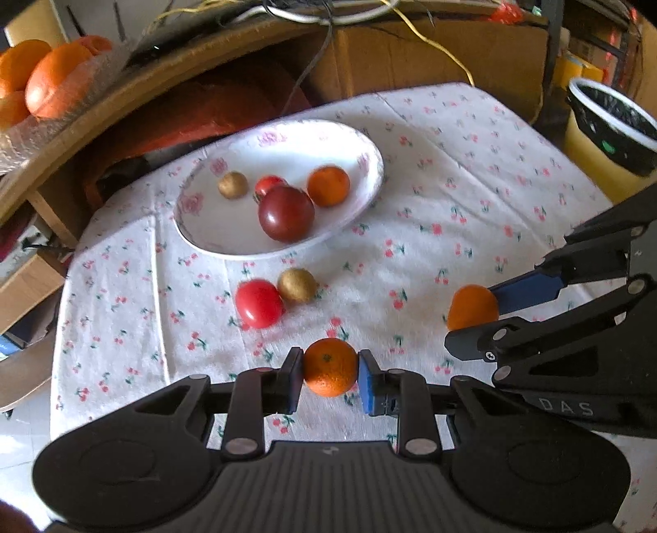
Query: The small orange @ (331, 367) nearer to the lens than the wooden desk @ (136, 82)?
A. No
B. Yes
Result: B
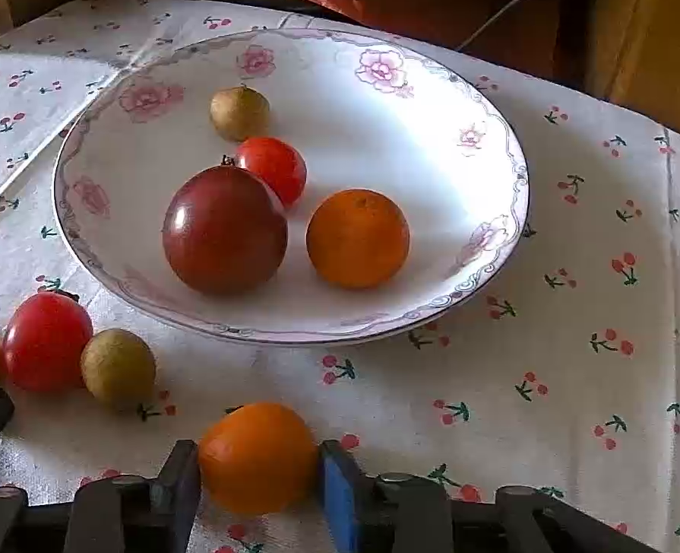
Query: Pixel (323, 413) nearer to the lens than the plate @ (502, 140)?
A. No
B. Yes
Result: B
